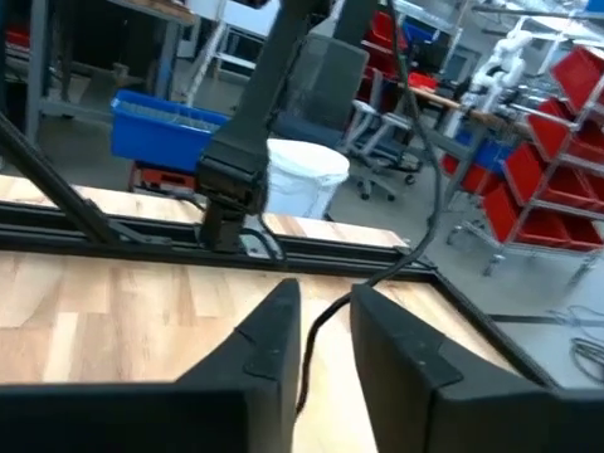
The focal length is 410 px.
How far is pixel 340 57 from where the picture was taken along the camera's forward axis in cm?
282.0

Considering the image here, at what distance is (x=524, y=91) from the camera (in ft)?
9.920

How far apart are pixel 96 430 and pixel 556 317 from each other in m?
3.116

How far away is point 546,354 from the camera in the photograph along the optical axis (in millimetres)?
2177

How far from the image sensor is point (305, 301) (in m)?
0.514

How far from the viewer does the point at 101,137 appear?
272.3 cm

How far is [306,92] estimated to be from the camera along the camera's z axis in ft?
9.559

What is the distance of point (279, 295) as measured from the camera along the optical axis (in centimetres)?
9.4

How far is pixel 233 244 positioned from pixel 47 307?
22.0cm

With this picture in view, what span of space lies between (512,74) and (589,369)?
202.7 cm

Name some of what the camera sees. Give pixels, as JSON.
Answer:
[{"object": "cord", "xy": [308, 341]}]

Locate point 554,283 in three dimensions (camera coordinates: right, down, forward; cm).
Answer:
(193.8, 44.1, 316.9)

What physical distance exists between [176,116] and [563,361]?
2.344m

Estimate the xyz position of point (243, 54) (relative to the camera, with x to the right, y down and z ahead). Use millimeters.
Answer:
(-657, -1921, 4531)

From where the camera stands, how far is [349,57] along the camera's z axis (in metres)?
2.805

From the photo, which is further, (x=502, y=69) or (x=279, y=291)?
(x=502, y=69)

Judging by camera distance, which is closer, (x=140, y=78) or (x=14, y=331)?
(x=14, y=331)

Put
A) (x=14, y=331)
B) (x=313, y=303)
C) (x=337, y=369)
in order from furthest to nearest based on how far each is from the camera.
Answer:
(x=313, y=303) > (x=337, y=369) > (x=14, y=331)
